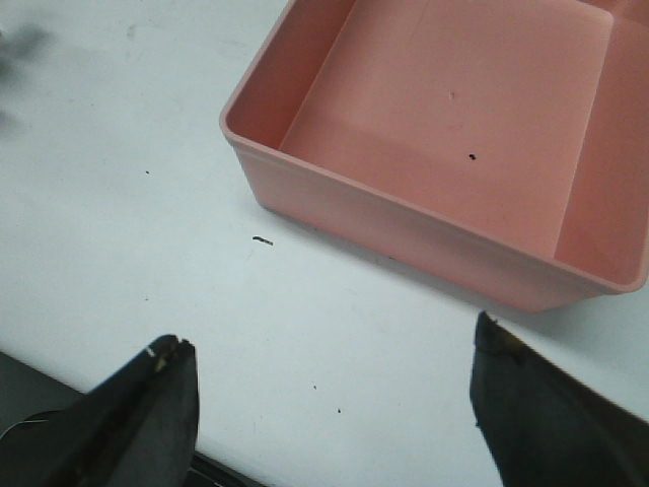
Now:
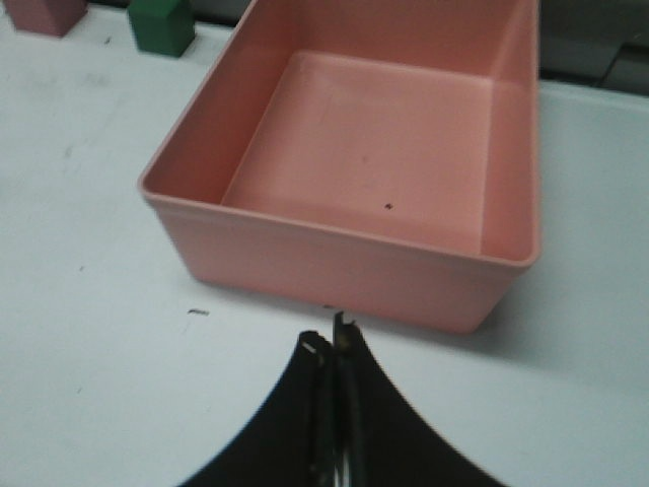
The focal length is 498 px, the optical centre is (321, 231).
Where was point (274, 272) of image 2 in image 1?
[347, 222]
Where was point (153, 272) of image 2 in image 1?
[219, 189]
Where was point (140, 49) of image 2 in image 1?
out of view
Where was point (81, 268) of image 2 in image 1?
[146, 171]
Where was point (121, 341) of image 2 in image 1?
[184, 258]
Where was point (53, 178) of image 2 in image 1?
[117, 59]
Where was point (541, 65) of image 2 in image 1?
out of view
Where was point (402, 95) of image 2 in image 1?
[509, 18]
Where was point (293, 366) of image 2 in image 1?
on the gripper
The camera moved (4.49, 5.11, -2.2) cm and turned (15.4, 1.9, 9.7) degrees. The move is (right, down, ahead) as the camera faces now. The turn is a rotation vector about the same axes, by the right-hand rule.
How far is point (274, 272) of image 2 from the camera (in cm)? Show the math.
Same point in image 1: (347, 222)
Lens distortion: small
Without the rotation = (347, 222) rotated by (-15.4, -1.9, -9.7) degrees = (341, 355)
Disparity in y = 355 - 272 = 83 px
Pixels from centre = 355 - 231 = 124 px
Depth = (focal length * move down - pixels from centre * move ahead) / disparity = (498 * 5.11 - 124 * (-2.2)) / 83 = (2544.78 - (-272.8)) / 83 = 2817.58 / 83 = 33.9 cm
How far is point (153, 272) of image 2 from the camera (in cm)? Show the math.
Same point in image 1: (219, 189)
Lens distortion: small
Without the rotation = (219, 189) rotated by (-15.4, -1.9, -9.7) degrees = (205, 343)
Disparity in y = 343 - 272 = 71 px
Pixels from centre = 343 - 231 = 112 px
Depth = (focal length * move down - pixels from centre * move ahead) / disparity = (498 * 5.11 - 112 * (-2.2)) / 71 = (2544.78 - (-246.4)) / 71 = 2791.18 / 71 = 39.3 cm
